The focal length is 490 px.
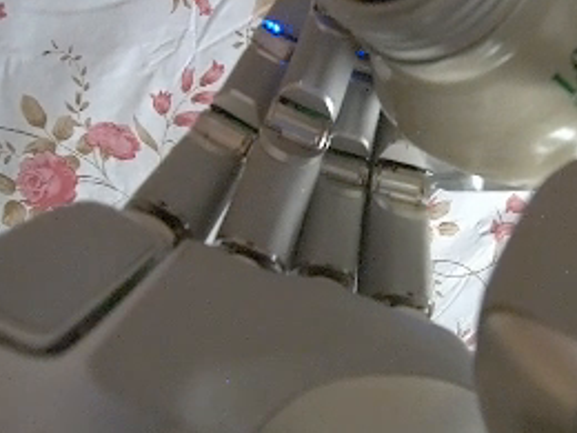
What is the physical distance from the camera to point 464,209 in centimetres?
49.1

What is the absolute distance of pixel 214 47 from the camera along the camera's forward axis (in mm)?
411

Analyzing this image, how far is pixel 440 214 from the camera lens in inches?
19.31

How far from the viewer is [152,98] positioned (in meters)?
0.420

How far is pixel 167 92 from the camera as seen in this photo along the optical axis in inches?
16.51

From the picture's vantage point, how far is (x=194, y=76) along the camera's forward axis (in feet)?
1.370

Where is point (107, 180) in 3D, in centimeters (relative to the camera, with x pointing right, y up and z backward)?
(-15.5, 3.1, -44.1)

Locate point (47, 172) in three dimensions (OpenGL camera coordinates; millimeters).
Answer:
(-201, 37, -432)

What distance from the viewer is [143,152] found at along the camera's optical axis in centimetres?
43.7

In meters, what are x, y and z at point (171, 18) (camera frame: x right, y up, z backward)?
(-0.094, 0.151, -0.399)

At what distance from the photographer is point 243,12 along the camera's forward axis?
1.323ft

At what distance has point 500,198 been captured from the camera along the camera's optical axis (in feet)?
1.616
